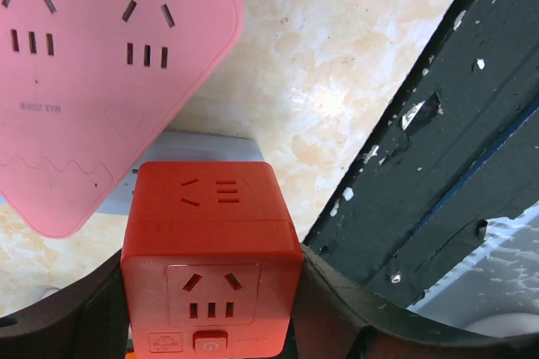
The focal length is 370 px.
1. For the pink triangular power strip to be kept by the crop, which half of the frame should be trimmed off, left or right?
right
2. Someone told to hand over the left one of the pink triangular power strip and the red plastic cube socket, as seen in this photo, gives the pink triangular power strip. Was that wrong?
no
